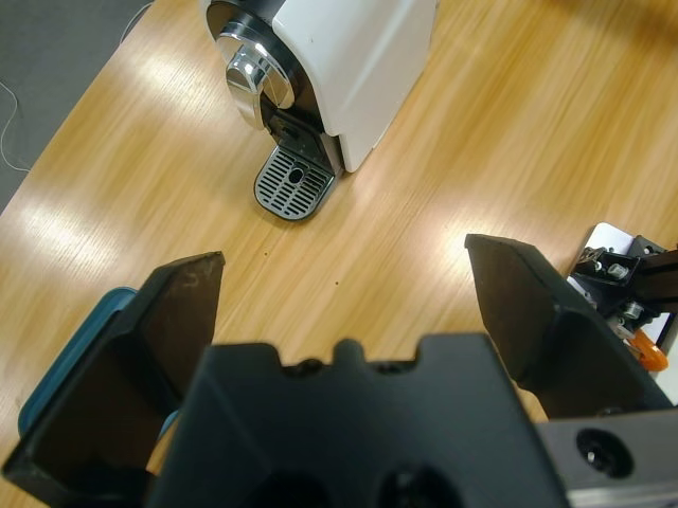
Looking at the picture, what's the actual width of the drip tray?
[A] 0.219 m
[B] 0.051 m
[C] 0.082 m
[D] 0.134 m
C
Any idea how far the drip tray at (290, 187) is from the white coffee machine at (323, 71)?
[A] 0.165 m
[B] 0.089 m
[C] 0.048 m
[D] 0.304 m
A
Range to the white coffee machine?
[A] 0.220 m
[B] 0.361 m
A
